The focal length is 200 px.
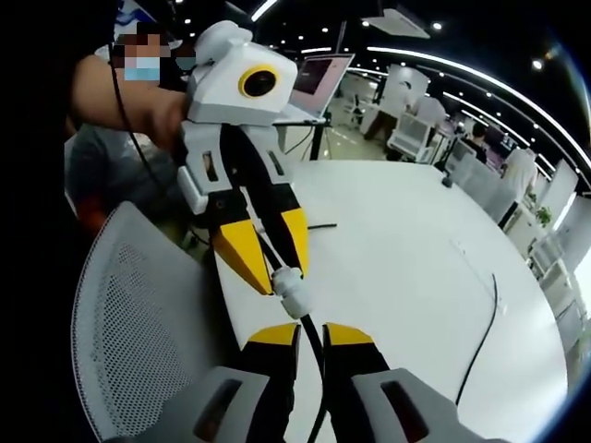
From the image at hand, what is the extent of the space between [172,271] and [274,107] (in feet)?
0.81

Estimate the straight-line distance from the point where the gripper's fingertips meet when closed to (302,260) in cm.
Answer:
4.1

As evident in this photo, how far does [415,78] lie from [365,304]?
15.895 ft

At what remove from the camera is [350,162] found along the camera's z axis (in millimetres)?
692

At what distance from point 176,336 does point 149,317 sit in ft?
0.14

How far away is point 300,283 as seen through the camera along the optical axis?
0.391ft

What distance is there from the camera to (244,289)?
0.911 feet

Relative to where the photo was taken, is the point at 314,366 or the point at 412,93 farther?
the point at 412,93

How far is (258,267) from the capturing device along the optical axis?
11.4 cm

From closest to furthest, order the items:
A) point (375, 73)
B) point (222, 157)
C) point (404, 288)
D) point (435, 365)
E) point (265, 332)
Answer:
point (265, 332), point (222, 157), point (435, 365), point (404, 288), point (375, 73)

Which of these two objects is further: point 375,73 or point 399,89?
point 375,73

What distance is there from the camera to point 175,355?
0.15 metres

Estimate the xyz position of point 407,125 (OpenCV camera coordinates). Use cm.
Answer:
(132.3, -131.9, 197.6)

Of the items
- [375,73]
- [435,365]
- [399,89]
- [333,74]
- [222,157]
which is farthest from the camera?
[375,73]

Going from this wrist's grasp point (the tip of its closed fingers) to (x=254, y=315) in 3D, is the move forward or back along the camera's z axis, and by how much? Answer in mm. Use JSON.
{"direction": "forward", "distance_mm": 126}

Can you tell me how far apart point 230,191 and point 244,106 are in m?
0.07

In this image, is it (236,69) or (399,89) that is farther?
(399,89)

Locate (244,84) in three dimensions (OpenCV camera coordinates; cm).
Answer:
(-4.0, -9.7, 10.1)

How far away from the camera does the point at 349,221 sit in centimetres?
43.8

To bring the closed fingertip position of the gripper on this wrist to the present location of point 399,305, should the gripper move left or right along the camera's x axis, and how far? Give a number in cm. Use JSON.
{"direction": "right", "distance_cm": 16.5}

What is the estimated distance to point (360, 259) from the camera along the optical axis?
14.19 inches

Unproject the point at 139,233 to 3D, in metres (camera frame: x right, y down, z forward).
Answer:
(-0.212, 0.007, 0.187)

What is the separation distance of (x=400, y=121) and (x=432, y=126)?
0.45 metres

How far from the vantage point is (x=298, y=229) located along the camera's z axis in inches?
5.60

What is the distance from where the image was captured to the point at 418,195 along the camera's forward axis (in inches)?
24.54

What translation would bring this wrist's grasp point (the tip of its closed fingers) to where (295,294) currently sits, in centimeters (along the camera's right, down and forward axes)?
(-0.9, -2.1, -1.1)

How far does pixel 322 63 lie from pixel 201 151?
0.64m
